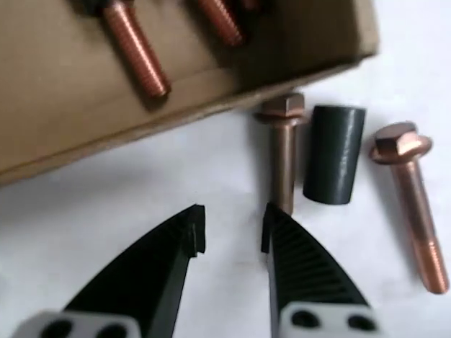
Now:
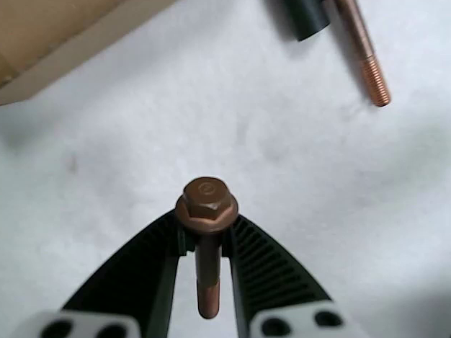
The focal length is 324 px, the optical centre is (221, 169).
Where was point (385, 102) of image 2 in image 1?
[441, 290]
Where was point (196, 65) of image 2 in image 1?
[195, 193]
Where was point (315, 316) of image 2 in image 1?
on the gripper
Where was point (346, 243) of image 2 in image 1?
out of view
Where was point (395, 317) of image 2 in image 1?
out of view
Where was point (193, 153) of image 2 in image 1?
hidden
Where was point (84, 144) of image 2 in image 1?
[14, 266]
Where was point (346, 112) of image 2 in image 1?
[386, 287]
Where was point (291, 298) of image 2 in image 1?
on the gripper
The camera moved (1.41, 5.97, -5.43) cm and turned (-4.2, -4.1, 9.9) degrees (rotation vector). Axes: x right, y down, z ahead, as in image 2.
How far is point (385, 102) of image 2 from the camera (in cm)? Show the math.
In image 1: (441, 290)
Lens distortion: small
Corrected for the turn = (441, 290) rotated by (4.2, 4.1, -9.9) degrees = (488, 227)
Disparity in y = 227 - 102 = 125 px
Pixels from centre = 227 - 169 = 58 px
Depth = (focal length × move down - pixels from centre × move ahead) / disparity = (324 × 5.97 - 58 × (-5.43)) / 125 = (1934.28 - (-314.94)) / 125 = 2249.22 / 125 = 18.0 cm
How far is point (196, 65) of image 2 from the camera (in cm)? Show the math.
In image 1: (195, 193)
Lens distortion: small
Corrected for the turn = (195, 193) rotated by (4.2, 4.1, -9.9) degrees = (221, 171)
Disparity in y = 171 - 65 = 106 px
Pixels from centre = 171 - 169 = 2 px
Depth = (focal length × move down - pixels from centre × move ahead) / disparity = (324 × 5.97 - 2 × (-5.43)) / 106 = (1934.28 - (-10.86)) / 106 = 1945.14 / 106 = 18.4 cm
